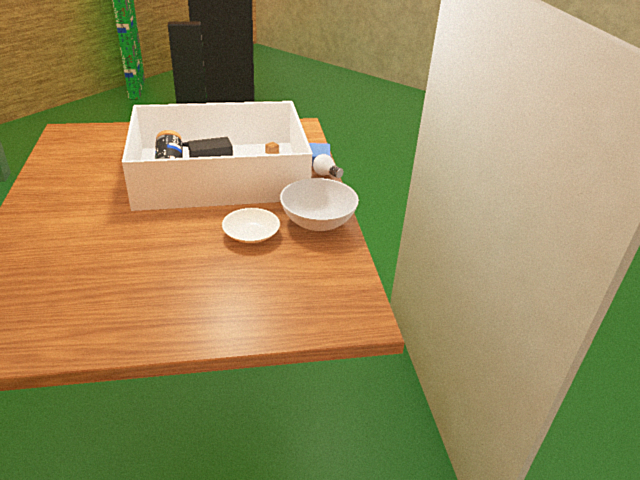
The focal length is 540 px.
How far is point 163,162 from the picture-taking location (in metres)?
1.138

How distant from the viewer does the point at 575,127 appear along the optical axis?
96.2 cm

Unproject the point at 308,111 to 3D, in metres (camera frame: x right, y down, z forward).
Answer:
(-0.079, -0.884, 3.727)

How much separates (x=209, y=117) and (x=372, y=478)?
1118mm

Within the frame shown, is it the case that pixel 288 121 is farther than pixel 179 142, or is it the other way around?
pixel 288 121

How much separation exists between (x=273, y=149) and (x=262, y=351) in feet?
2.224

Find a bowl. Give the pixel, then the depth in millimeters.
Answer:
(250, 225), 1161 millimeters

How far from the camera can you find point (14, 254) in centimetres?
104.9

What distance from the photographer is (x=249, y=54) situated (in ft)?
11.741

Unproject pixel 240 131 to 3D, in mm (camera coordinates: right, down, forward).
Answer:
(-212, -290, 1446)

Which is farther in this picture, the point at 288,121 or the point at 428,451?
the point at 428,451

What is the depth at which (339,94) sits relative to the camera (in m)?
4.012

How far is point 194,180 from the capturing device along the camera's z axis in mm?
1176

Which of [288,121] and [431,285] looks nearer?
[288,121]

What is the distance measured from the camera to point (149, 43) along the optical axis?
13.109 ft

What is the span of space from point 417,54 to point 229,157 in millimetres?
3282

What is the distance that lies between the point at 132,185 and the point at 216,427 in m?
0.885

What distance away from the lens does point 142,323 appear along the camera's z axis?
3.012 ft
